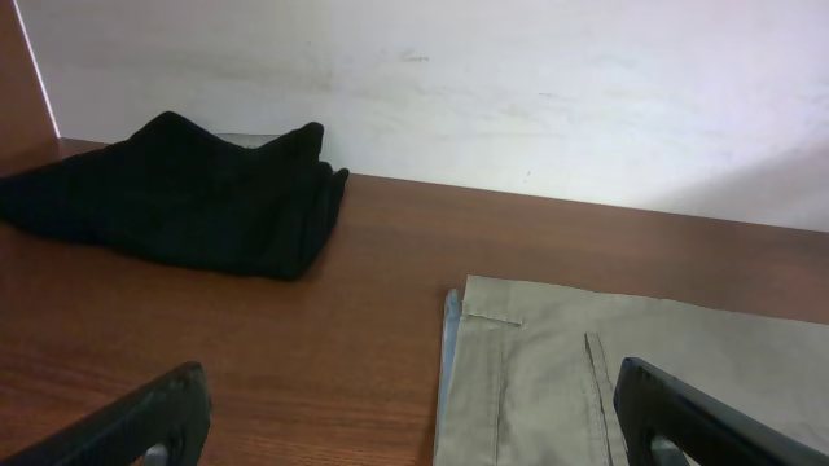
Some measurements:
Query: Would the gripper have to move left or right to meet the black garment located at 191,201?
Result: left
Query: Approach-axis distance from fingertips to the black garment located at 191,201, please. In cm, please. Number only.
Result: 35.2
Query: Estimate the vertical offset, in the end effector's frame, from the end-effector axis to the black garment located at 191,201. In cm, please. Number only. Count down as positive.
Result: 9.5
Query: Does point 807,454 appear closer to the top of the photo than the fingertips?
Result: no
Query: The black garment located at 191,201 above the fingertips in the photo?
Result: yes
